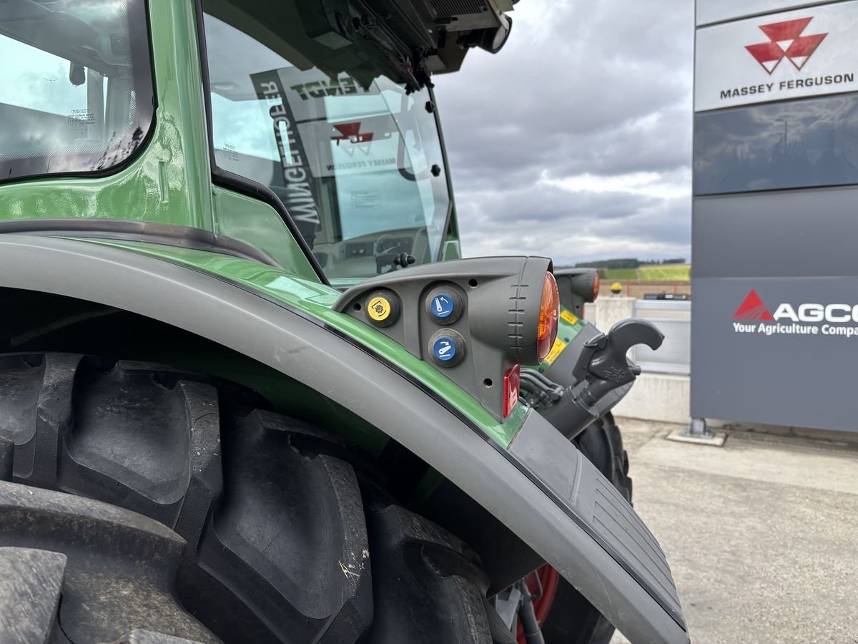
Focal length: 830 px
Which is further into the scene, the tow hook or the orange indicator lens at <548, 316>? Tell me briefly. The tow hook is the farther one.
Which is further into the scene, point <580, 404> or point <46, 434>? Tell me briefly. Point <580, 404> is the farther one.
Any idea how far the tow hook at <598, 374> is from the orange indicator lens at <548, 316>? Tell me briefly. approx 684 millimetres
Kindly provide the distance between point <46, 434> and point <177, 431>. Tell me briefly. They're about 150 millimetres apart.
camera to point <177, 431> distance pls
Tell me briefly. I'd say 1022 millimetres.
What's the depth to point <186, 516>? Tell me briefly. Point <186, 516> sits about 963 millimetres away.
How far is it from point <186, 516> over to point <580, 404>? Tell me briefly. Just about 883 millimetres.
